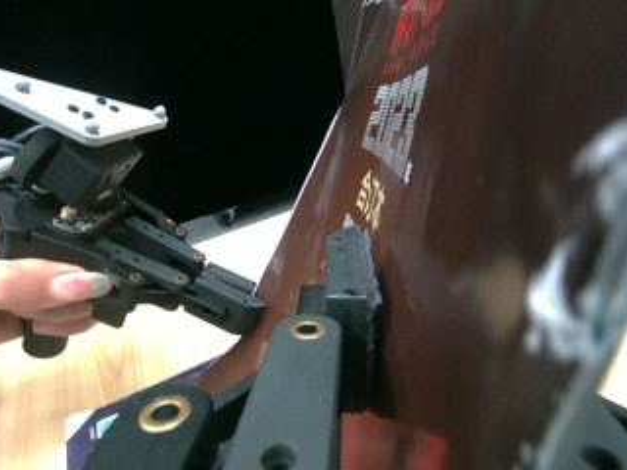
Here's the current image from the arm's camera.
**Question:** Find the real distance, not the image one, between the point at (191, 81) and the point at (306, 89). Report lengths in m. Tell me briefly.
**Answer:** Looks like 0.383m.

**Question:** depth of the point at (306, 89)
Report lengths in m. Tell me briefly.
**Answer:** I'd say 1.434m.

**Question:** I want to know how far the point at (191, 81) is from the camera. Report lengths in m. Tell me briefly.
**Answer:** Roughly 1.241m from the viewpoint.

